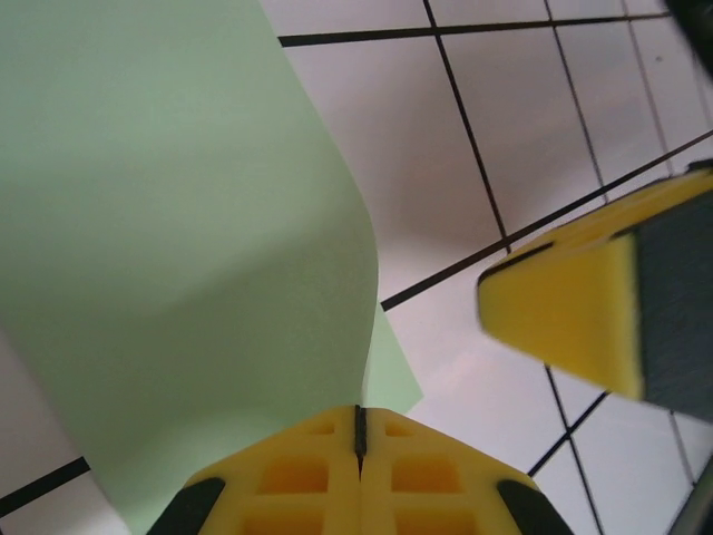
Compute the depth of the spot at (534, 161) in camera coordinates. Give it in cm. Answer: The depth is 22.4 cm.
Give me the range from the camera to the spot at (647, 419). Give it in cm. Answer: Around 25.8 cm.
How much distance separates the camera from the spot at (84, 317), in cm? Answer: Roughly 11.2 cm.
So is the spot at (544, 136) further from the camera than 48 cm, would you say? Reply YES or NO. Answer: NO.
